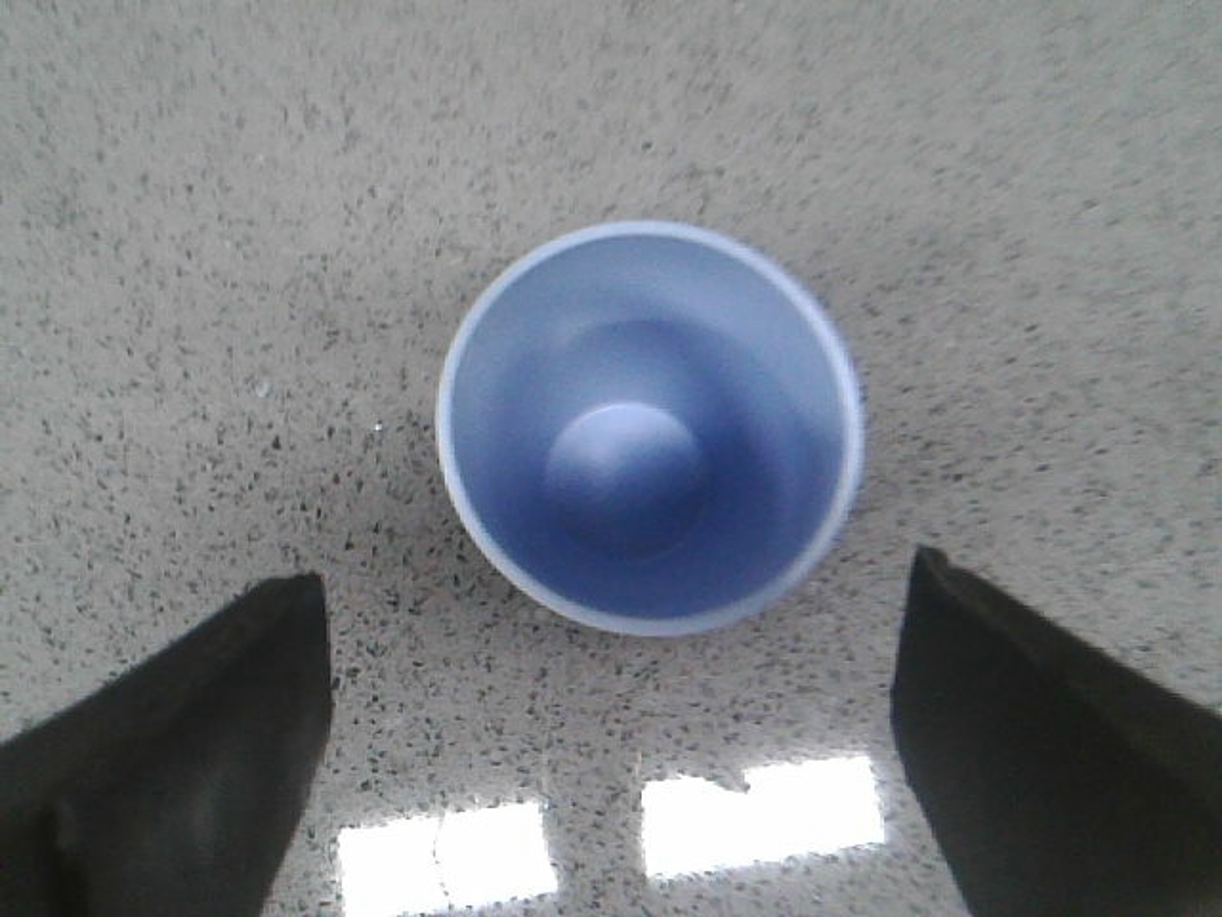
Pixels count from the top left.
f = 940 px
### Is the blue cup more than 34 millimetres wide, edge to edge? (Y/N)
Y

